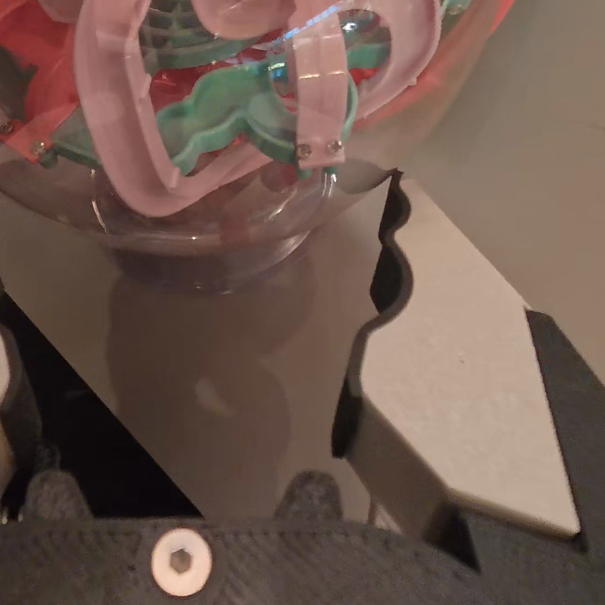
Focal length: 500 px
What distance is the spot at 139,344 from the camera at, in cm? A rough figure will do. Somewhere near 19 cm.
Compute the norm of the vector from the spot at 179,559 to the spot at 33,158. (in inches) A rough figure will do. Roughly 3 in in a straight line.
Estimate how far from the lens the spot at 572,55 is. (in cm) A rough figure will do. Approximately 26 cm.
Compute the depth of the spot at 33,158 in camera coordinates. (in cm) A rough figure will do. The camera is 9 cm from the spot at 33,158.
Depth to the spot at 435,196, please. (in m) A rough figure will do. Looks like 0.23 m.
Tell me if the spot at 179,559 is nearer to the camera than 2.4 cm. no
